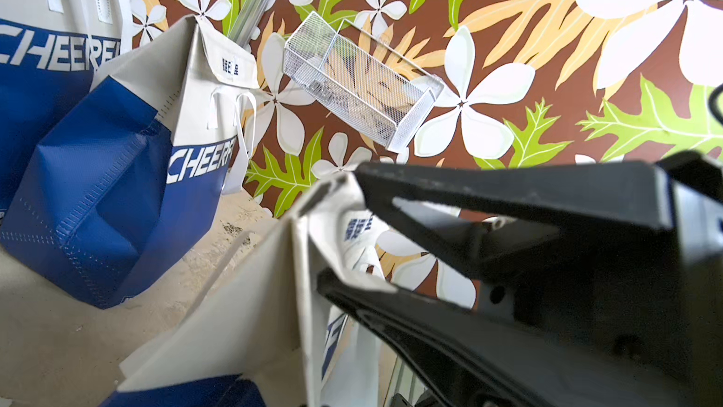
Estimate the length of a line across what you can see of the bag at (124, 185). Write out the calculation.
True span ≈ 27.9 cm
Edges: (48, 279), (237, 46)
Apparent span = √((237 − 48)² + (279 − 46)²) = 300 px
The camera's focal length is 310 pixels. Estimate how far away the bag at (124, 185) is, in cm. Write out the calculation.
Depth = focal length × true span ÷ apparent span = 310 × 27.9 ÷ 300 = 28.8 cm
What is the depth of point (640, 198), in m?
0.080
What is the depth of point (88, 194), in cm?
27.4
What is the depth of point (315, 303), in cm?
9.9
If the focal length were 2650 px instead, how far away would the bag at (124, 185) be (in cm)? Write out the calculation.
Depth = focal length × true span ÷ apparent span = 2650 × 27.9 ÷ 300 = 246.4 cm
